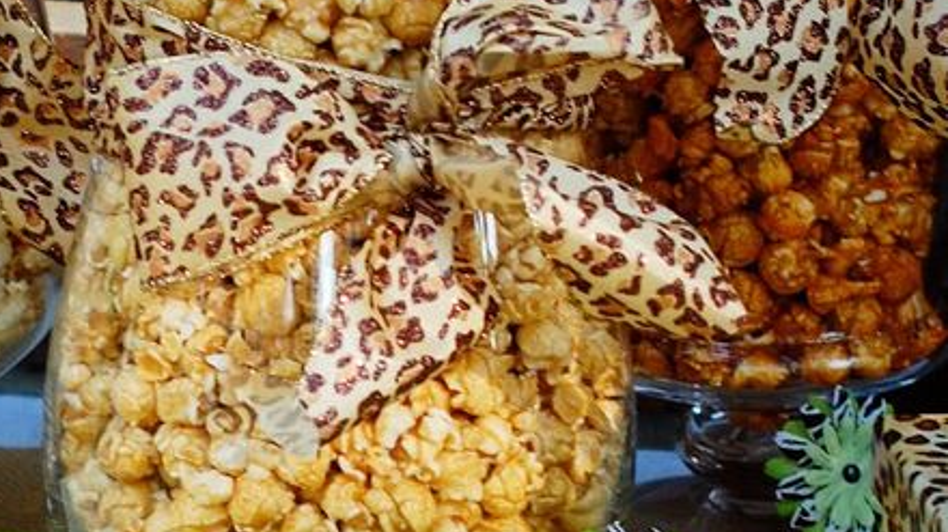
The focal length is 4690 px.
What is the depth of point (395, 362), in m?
1.304
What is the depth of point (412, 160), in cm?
130.8
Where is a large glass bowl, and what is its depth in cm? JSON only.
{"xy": [210, 365], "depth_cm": 132.6}
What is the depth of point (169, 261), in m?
1.314
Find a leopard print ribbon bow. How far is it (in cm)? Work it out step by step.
Pixel: (399, 166)
Opposite edges: (98, 143), (707, 248)
Span in the image = √((707 − 98)² + (248 − 143)²) = 618 px
Real span ≈ 17.2 cm
Depth = focal length × real span ÷ span in the image = 4690 × 17.2 ÷ 618 = 130.5 cm
